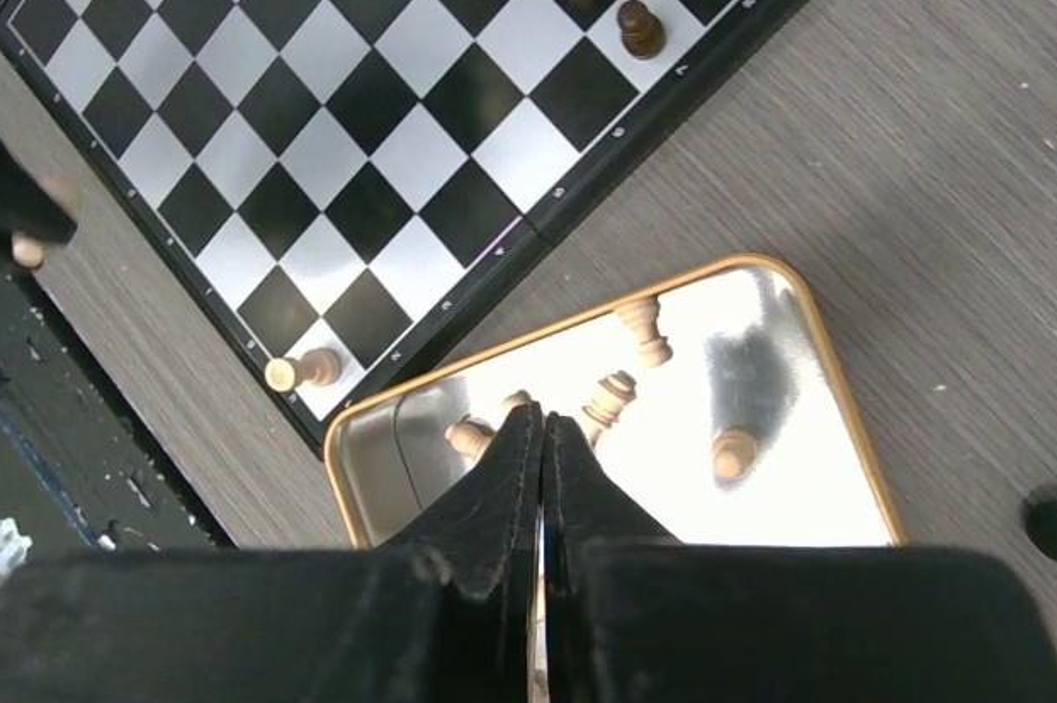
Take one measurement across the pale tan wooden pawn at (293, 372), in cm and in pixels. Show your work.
Actual size ≈ 3.2 cm
Opposite edges: (266, 378), (340, 363)
Apparent size = sqrt((340 - 266)^2 + (378 - 363)^2) = 76 px
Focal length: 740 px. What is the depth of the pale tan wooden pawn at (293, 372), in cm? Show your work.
Depth = focal length * actual size / apparent size = 740 * 3.2 / 76 = 31.2 cm
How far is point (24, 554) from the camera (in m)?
0.400
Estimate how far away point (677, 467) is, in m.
0.292
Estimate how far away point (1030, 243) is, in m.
0.254
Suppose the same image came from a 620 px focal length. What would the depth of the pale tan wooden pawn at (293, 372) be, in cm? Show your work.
Depth = focal length * actual size / apparent size = 620 * 3.2 / 76 = 26.1 cm
